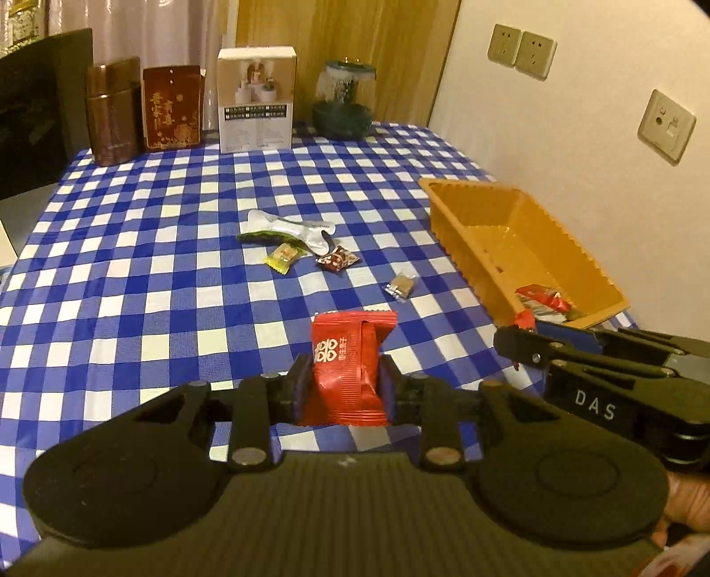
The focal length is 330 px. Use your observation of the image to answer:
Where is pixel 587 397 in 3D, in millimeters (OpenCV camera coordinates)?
(95, 46, 98)

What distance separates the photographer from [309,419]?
0.136 meters

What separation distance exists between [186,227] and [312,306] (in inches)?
7.91

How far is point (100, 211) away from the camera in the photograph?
15.00 inches

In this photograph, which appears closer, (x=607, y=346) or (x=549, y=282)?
(x=607, y=346)

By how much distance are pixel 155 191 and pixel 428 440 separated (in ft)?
1.667

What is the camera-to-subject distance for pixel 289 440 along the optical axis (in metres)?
0.227

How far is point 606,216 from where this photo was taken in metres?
0.413

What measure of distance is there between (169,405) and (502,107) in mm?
743

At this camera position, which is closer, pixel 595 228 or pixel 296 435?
pixel 296 435

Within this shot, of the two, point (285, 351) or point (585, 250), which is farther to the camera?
point (585, 250)

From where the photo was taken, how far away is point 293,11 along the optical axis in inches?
19.49

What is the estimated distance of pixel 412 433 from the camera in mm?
244

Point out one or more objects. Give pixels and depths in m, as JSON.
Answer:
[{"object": "red packet", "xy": [349, 368], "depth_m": 0.142}]

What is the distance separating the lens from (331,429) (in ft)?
0.784

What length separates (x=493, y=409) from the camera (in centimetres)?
7.7

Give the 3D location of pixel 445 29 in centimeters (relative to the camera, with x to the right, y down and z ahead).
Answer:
(24.6, -61.5, 61.3)

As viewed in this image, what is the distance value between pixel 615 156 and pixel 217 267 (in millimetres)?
606
